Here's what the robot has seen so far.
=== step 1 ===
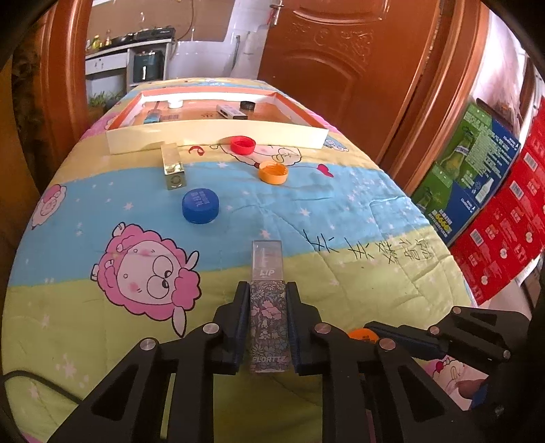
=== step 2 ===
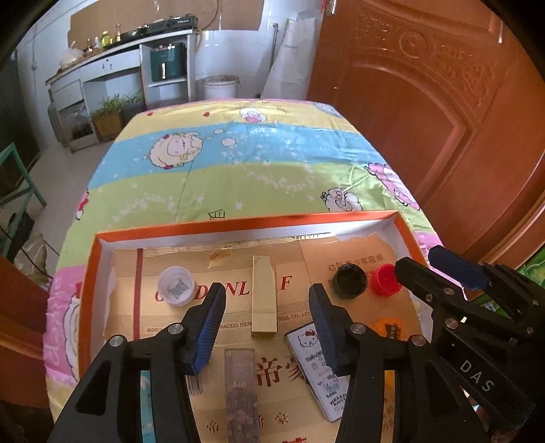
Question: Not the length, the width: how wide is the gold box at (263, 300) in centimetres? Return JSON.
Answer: {"value_cm": 1.8}

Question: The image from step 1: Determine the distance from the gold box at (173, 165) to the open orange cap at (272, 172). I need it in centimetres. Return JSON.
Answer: {"value_cm": 9.9}

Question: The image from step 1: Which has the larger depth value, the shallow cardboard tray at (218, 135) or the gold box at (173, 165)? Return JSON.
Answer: {"value": "shallow cardboard tray"}

